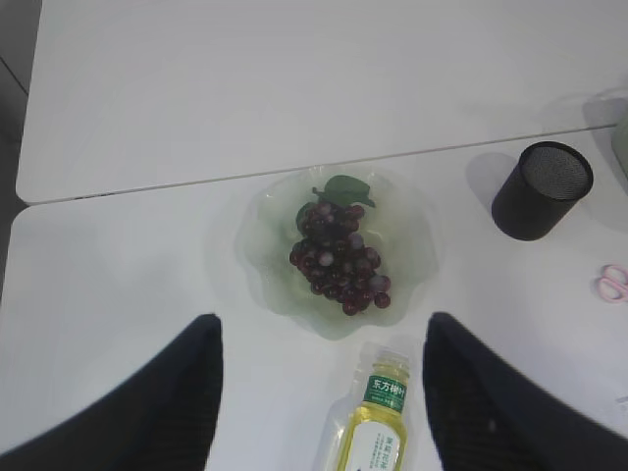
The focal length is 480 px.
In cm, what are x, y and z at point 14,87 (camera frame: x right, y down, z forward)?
(-78.3, -34.3, 126.9)

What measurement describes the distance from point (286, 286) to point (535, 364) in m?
0.296

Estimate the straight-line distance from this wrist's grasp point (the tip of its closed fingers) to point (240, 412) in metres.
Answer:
0.448

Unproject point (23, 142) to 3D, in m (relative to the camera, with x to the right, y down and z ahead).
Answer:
(-0.415, -0.109, 0.694)

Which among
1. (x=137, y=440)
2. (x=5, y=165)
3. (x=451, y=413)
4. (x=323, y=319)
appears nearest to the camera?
(x=137, y=440)

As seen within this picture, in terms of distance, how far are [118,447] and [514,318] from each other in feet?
1.902

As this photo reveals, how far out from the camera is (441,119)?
71.9 centimetres

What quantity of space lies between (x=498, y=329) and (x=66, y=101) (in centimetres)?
68.3

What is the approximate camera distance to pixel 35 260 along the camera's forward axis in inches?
23.89

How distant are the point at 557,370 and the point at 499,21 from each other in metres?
0.572

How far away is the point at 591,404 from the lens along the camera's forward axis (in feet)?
1.738

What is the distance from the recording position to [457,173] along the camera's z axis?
0.673m

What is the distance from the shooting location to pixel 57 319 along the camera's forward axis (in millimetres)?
571

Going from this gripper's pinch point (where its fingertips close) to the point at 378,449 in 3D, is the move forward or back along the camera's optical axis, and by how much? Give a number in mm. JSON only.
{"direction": "forward", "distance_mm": 333}

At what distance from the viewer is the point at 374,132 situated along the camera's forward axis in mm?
706

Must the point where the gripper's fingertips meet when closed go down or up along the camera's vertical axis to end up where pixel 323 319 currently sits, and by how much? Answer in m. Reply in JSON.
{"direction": "down", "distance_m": 0.084}

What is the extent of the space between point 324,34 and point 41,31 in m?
0.465

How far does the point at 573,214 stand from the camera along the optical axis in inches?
25.29

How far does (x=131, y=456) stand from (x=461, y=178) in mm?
652

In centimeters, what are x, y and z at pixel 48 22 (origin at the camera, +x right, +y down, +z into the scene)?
(-44.4, -32.9, 81.2)

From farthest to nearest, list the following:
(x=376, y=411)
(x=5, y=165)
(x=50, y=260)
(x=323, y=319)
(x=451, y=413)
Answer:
(x=5, y=165), (x=50, y=260), (x=323, y=319), (x=376, y=411), (x=451, y=413)

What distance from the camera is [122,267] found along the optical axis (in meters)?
0.602

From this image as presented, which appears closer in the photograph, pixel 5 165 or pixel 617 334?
pixel 617 334

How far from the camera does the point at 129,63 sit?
2.519ft

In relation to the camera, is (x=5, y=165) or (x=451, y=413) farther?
(x=5, y=165)

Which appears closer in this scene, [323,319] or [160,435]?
[160,435]

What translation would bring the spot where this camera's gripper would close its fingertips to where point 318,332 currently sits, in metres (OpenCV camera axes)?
(0.002, 0.098, 0.436)
